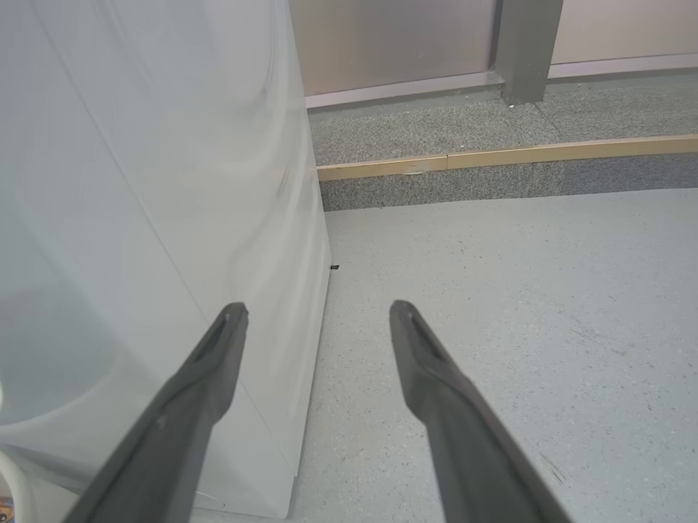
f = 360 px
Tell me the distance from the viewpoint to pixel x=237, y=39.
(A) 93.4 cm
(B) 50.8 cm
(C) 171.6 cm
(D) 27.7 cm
D

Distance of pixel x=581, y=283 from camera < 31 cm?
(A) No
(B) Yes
A

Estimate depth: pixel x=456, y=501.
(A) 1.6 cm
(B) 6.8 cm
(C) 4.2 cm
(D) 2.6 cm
B

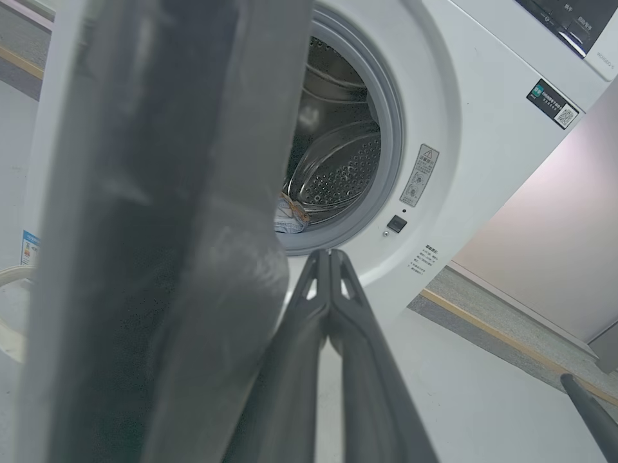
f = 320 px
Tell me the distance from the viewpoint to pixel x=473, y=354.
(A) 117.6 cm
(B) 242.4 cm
A

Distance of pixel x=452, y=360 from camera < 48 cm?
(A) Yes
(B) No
B

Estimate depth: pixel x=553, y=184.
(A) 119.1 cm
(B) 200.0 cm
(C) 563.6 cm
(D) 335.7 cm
A

